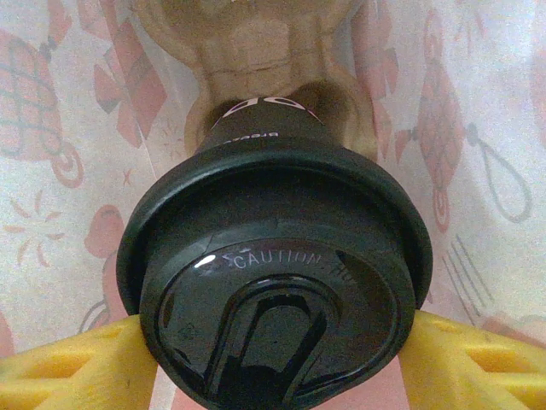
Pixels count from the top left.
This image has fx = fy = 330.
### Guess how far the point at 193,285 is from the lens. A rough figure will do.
7 centimeters.

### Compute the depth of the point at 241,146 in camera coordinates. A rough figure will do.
8 centimeters.

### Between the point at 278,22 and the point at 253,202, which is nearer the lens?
The point at 253,202.

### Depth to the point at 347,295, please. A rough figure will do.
8 centimeters.

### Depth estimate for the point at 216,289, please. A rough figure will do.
8 centimeters.

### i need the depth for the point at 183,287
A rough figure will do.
8 centimeters.

